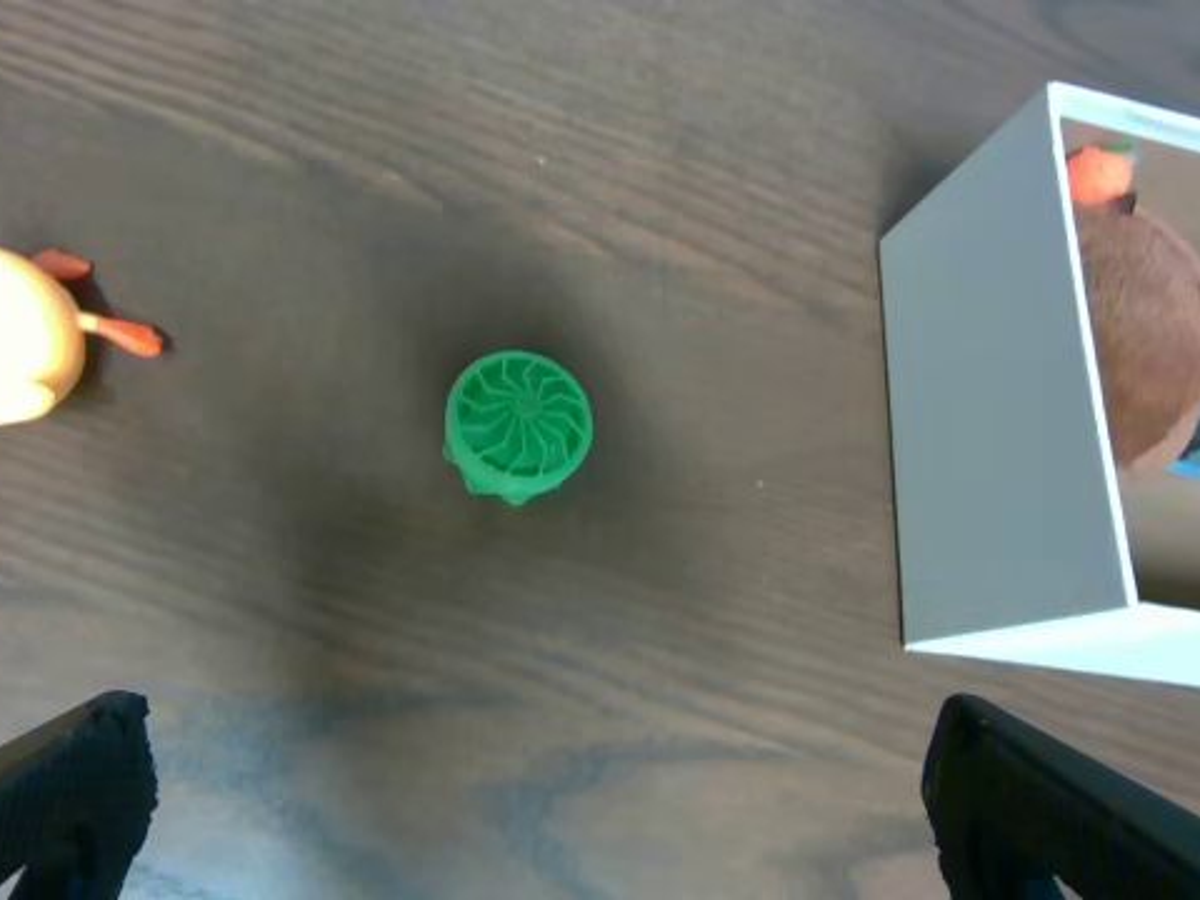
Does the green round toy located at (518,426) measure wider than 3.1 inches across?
No
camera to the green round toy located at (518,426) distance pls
11.0 inches
